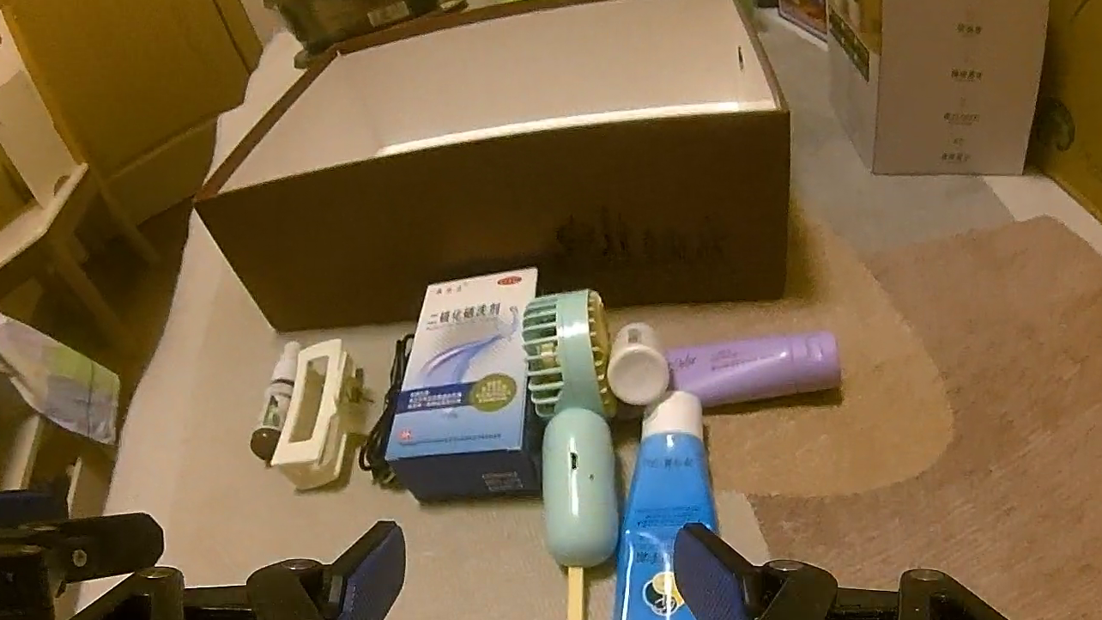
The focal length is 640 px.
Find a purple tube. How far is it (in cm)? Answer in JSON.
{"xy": [747, 370], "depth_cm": 29.3}
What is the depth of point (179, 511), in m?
0.35
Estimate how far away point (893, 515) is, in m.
0.25
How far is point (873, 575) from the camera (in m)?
0.23
